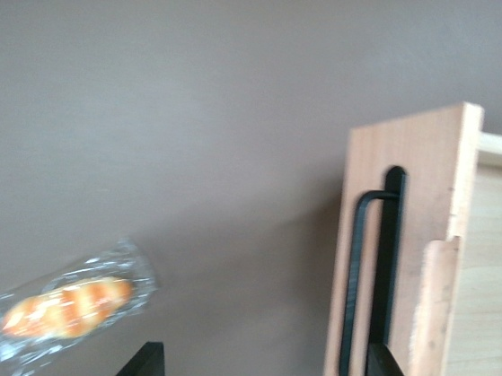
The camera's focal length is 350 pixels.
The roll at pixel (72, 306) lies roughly 33 centimetres from the fingertips.
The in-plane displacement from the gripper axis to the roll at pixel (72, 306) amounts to 23 centimetres left and 8 centimetres down.
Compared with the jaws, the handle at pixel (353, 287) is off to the right.
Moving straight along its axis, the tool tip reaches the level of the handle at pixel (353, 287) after 9 centimetres.
